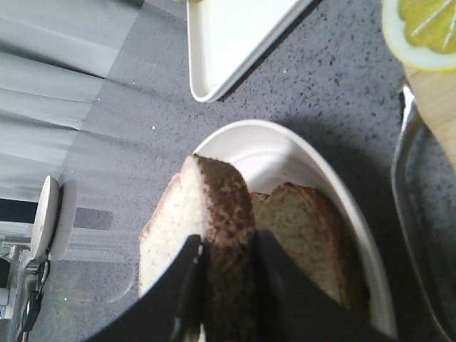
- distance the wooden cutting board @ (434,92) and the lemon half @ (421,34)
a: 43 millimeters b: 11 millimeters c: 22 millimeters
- c
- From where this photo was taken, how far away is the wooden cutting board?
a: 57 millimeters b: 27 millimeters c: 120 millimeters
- c
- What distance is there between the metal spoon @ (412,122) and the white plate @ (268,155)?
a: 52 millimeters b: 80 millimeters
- b
